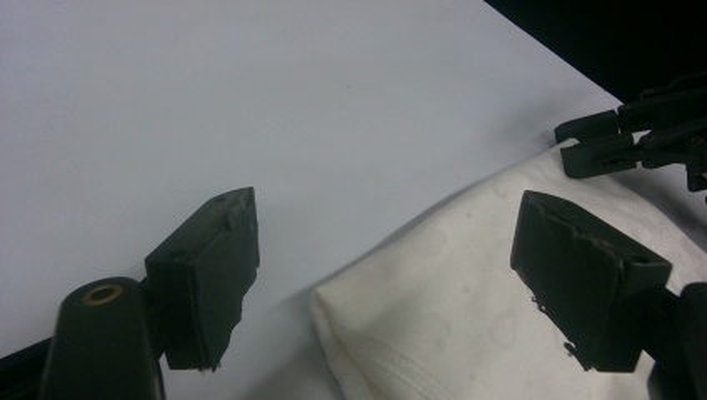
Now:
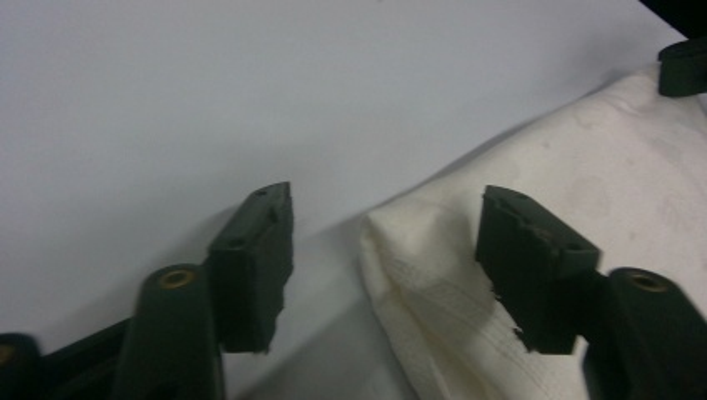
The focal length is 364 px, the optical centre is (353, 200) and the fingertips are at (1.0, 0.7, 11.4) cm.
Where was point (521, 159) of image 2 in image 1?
[447, 228]
